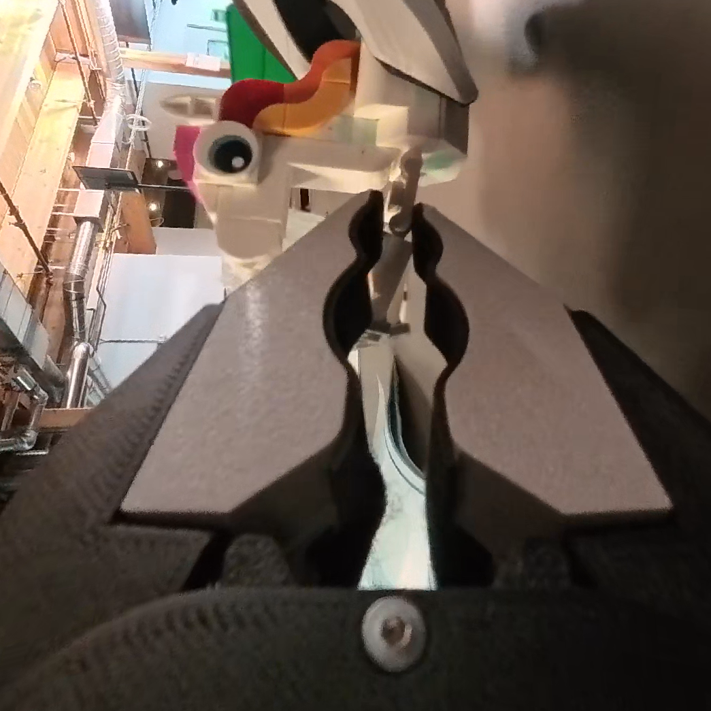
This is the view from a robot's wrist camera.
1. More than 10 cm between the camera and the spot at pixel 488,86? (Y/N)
Y.
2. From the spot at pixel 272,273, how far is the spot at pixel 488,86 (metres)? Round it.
0.12 m.
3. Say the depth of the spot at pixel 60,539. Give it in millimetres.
69 mm.
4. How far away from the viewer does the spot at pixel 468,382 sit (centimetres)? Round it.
8 cm.
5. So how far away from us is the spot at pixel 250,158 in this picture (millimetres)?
138 mm.
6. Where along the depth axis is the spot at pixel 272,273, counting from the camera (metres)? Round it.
0.11 m.
